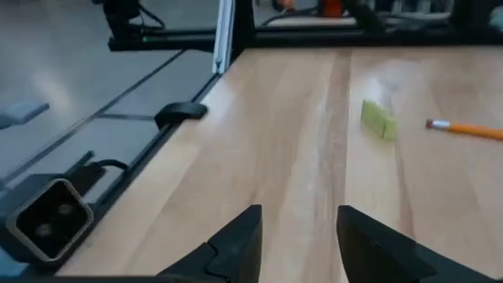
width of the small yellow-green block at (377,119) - 0.9 in
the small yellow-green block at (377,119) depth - 11.2 in
